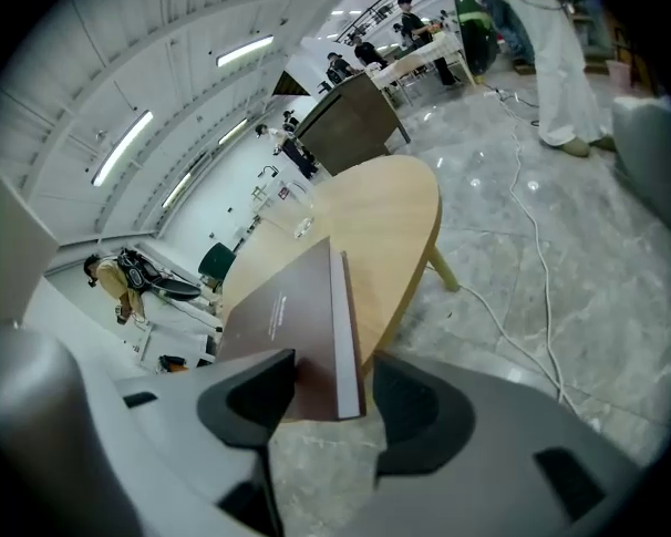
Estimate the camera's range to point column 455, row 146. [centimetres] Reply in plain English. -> The distance from the camera to point column 455, row 146 is 78.9 centimetres.
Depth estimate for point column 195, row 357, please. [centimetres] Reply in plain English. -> The camera is separated from point column 195, row 357 by 122.3 centimetres.
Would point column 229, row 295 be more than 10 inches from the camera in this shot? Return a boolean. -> True
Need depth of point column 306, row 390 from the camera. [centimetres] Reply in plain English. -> Measured from the camera, point column 306, row 390 is 8.4 centimetres away.
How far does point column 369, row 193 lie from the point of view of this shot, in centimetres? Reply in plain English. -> From the viewpoint of this photo, point column 369, row 193 is 23.2 centimetres away.
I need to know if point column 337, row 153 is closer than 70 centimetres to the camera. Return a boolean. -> False
